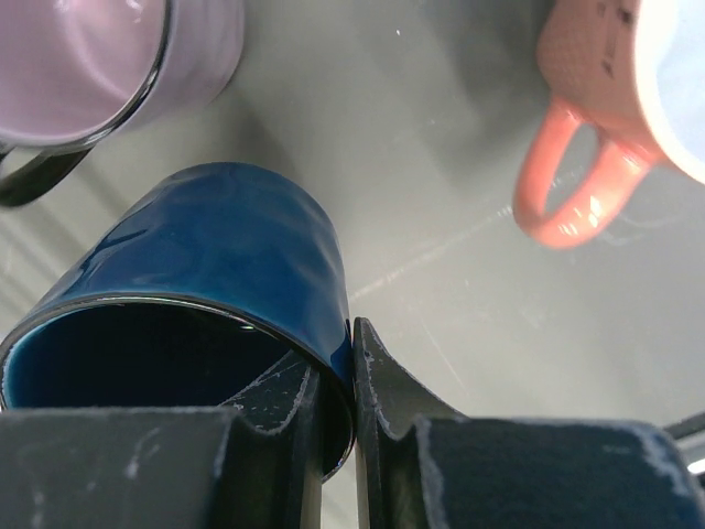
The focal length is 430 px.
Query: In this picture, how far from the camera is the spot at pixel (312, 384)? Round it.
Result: Depth: 0.09m.
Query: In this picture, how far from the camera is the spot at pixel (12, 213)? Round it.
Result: Depth: 0.22m.
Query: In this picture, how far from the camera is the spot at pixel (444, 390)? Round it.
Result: Depth: 0.26m.
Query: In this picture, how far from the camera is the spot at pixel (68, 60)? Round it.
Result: Depth: 0.19m.
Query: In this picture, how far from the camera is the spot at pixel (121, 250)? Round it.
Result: Depth: 0.10m.
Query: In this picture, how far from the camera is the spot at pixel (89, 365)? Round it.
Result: Depth: 0.13m.
